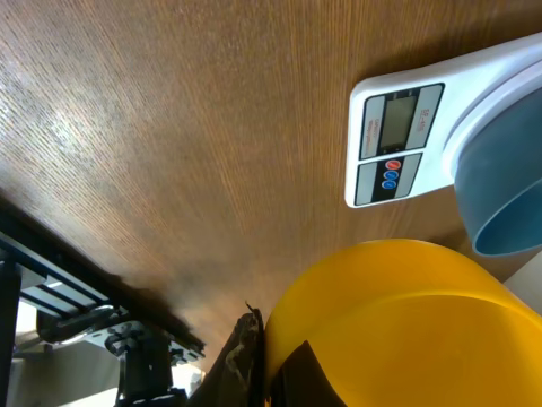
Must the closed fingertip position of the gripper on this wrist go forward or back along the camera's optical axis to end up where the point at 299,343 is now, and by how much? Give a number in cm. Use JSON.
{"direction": "back", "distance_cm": 2.0}

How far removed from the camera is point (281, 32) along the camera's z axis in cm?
20.8

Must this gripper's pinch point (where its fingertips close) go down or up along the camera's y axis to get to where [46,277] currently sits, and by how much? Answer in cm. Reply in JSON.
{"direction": "down", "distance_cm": 2.9}

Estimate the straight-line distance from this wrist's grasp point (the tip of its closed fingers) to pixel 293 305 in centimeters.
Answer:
1.1

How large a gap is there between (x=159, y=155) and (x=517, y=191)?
0.776 ft

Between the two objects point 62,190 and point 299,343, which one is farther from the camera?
point 62,190

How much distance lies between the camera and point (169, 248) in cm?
36.6

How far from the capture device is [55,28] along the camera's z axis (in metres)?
0.176

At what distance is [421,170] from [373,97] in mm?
114

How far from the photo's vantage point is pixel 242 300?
0.535m

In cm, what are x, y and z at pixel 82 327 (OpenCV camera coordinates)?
(-19.5, 12.8, 38.1)

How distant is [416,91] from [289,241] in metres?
0.225

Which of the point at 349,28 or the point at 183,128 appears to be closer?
the point at 349,28

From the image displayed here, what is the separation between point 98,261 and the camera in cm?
35.3

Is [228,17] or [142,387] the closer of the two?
[228,17]

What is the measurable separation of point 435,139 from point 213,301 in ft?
1.171

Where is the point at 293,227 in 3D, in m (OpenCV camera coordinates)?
(0.024, 0.026, 0.399)

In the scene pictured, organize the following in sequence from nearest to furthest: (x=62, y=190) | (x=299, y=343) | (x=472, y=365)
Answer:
(x=299, y=343) → (x=472, y=365) → (x=62, y=190)

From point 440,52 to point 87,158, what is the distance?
0.251m

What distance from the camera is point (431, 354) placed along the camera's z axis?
0.123 metres

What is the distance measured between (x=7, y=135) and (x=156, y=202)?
0.373 ft

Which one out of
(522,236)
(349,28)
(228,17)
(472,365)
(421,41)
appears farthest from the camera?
(522,236)

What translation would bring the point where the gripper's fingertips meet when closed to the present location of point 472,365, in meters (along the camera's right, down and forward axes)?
(0.064, 0.018, 0.020)

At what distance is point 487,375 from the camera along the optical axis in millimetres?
112

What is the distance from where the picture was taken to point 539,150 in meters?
0.220

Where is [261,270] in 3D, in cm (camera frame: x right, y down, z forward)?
(-1.2, 8.5, 46.7)

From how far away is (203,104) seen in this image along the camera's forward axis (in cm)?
23.5
